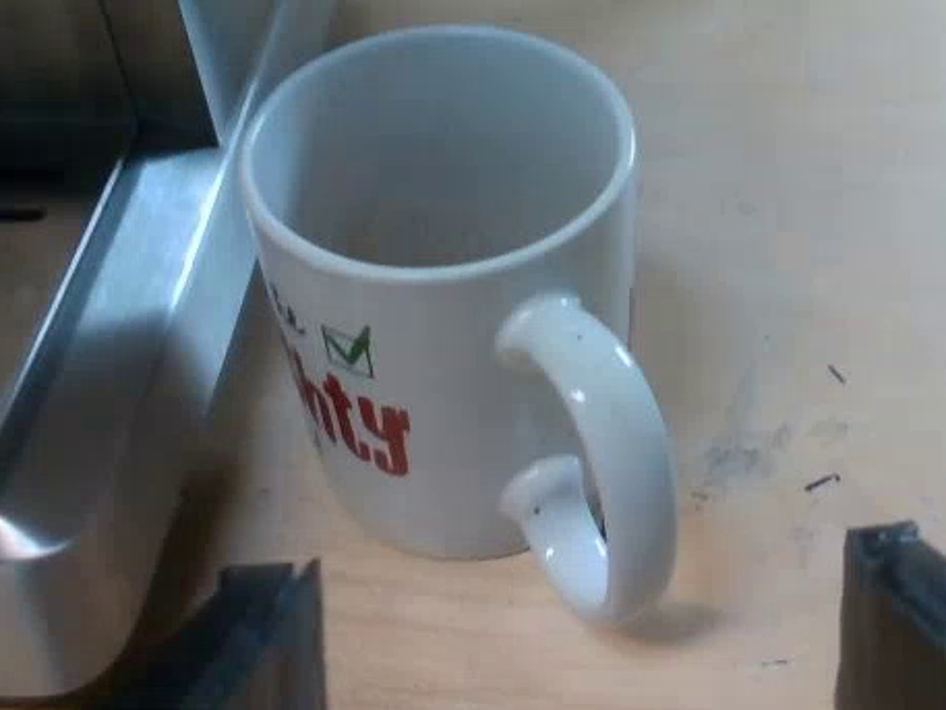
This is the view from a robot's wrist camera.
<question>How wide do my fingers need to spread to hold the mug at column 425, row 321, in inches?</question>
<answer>Around 3 in across.</answer>
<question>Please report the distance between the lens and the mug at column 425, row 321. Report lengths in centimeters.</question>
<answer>24 cm from the camera.</answer>
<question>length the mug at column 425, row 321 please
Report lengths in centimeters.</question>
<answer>Best guess, 12 cm.</answer>
